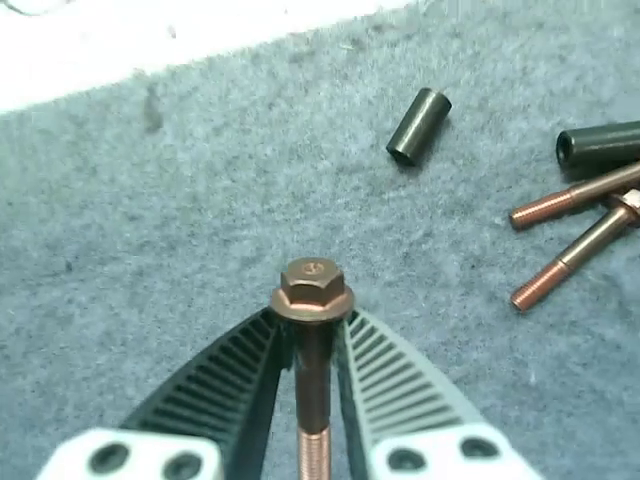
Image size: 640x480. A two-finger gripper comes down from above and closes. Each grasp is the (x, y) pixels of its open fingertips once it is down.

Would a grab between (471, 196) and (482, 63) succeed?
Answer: No

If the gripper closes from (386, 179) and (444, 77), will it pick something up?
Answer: Yes

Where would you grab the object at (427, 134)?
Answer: [[383, 110], [452, 149]]

